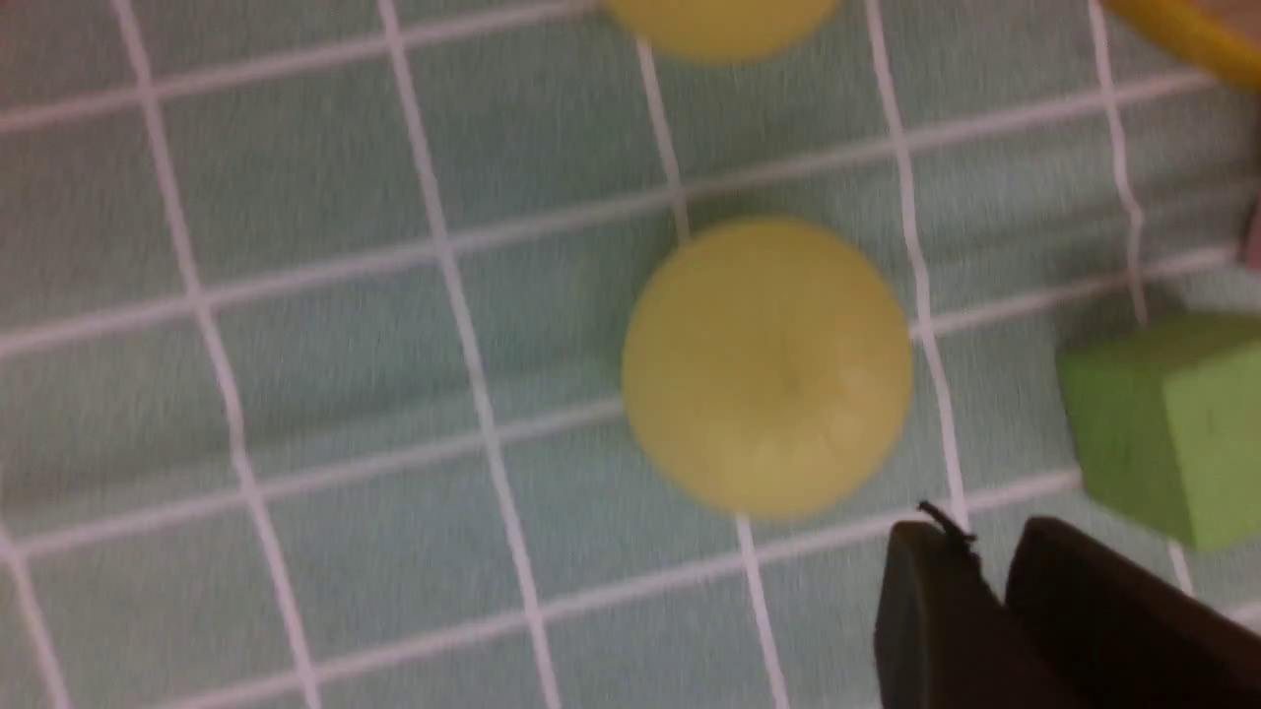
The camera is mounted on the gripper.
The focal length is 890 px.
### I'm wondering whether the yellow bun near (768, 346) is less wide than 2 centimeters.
No.

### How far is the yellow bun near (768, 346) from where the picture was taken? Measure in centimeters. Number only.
15.2

